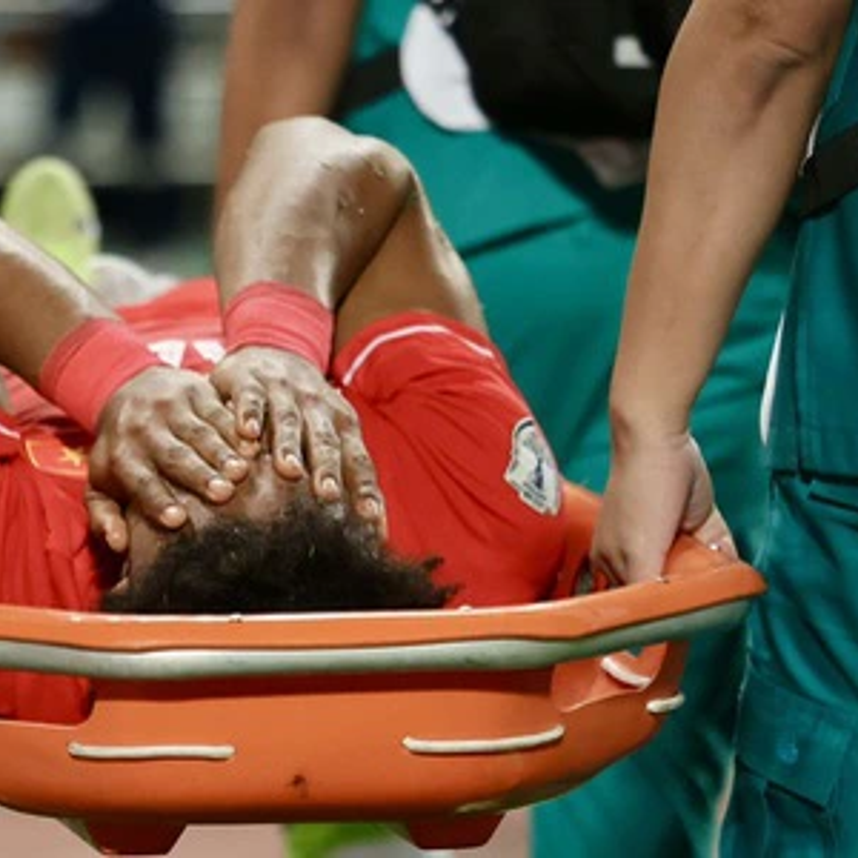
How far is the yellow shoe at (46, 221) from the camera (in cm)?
1141.9
